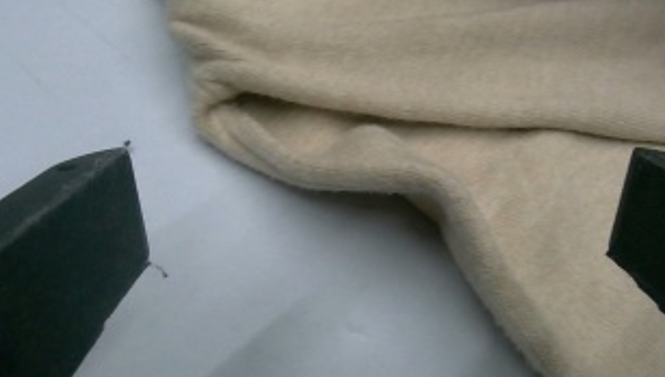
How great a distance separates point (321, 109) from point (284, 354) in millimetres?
83

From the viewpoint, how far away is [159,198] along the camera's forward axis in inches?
5.75

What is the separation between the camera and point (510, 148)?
15.8 centimetres

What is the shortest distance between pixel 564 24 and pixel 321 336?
0.503ft

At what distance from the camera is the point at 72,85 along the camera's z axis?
0.18 metres

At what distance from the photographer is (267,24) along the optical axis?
17.2cm

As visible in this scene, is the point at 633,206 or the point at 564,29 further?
the point at 564,29

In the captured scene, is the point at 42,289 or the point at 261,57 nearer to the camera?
the point at 42,289

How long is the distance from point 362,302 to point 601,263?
71mm

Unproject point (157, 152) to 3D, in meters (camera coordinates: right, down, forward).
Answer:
(-0.058, -0.012, 0.158)

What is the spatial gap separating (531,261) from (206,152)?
108 mm

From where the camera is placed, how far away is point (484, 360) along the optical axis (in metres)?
0.12

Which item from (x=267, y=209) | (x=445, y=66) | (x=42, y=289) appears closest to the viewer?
(x=42, y=289)

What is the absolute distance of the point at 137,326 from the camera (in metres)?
0.12

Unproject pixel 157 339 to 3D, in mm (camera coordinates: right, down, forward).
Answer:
(-44, 38, 119)

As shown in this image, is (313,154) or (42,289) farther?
(313,154)

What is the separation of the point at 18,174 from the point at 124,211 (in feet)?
0.30

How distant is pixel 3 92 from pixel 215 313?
12.0 cm

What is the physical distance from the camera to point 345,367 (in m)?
0.12

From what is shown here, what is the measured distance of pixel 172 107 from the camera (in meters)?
0.17

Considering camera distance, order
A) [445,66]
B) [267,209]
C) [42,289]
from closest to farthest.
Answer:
[42,289] < [267,209] < [445,66]

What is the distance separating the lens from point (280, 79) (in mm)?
158

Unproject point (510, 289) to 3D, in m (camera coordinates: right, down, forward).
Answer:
(0.046, 0.026, 0.120)
